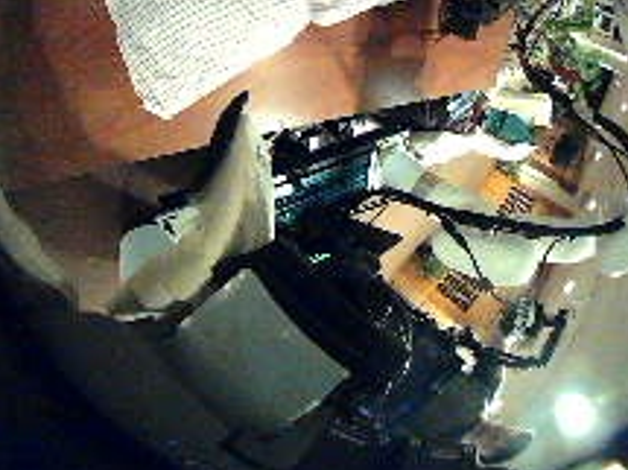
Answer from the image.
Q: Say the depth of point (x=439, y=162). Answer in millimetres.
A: Approximately 875 millimetres.
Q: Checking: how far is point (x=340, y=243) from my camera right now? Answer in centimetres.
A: That's 52 centimetres.
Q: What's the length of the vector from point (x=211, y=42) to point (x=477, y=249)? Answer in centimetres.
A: 52 centimetres or so.
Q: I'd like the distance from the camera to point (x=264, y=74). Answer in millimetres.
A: Roughly 208 millimetres from the viewpoint.
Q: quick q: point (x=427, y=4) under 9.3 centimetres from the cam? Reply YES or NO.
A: NO
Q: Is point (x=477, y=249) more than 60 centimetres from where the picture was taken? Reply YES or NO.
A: NO
